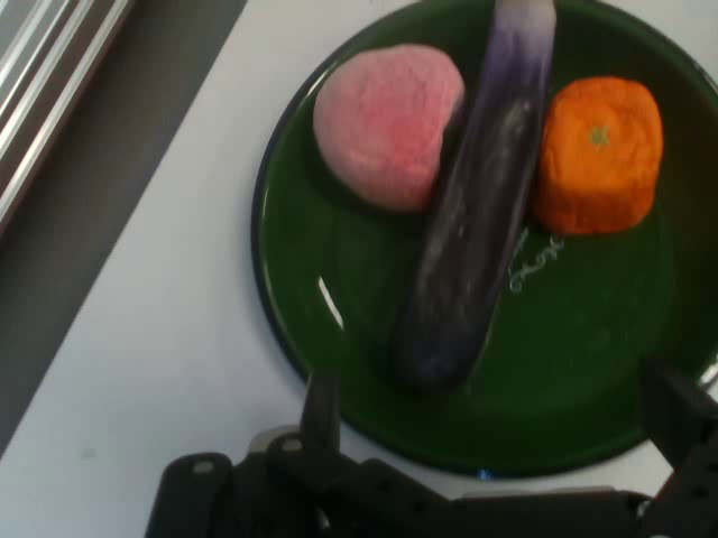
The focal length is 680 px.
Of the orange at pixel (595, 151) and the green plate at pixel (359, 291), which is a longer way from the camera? green plate
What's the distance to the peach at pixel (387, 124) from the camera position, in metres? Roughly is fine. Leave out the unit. 0.29
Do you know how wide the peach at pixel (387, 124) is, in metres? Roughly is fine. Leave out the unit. 0.06
